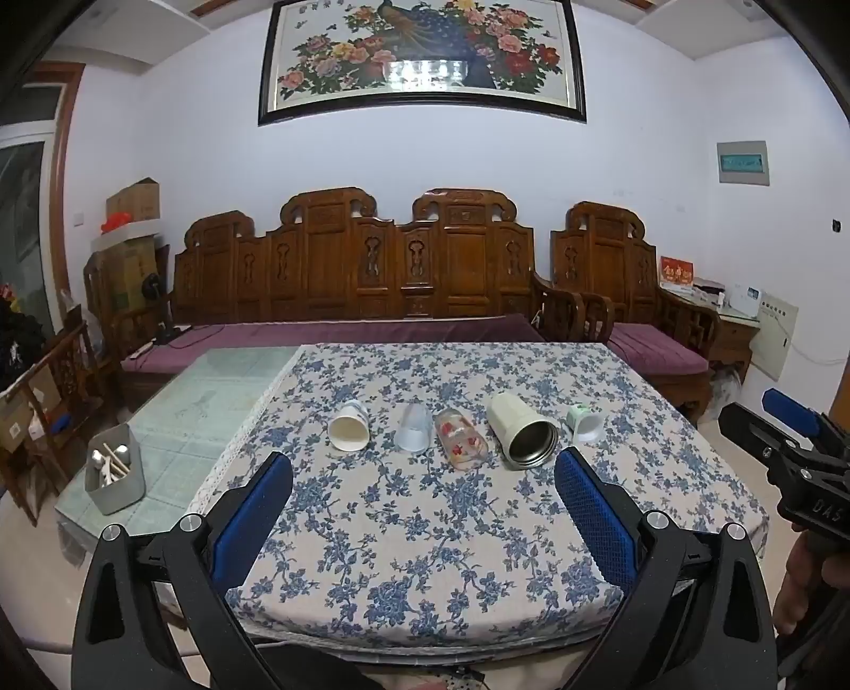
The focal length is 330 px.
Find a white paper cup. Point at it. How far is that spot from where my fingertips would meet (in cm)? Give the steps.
Where the fingertips would meet: pixel (424, 446), depth ≈ 13.1 cm
White paper cup: pixel (349, 425), depth ≈ 53.0 cm
Ahead = object depth - fingertip depth = 53.0 - 13.1 = 39.9 cm
Right of the fingertips ≈ -12.5 cm
Down from the fingertips ≈ 7.3 cm
Straight-line distance = sqrt(ahead^2 + right^2 + down^2) = sqrt(39.9^2 + (-12.5)^2 + 7.3^2) = 42.4 cm
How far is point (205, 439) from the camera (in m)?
0.542
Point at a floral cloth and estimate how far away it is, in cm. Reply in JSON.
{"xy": [391, 552], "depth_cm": 35.9}
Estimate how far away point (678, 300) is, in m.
1.323
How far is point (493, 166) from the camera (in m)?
1.436
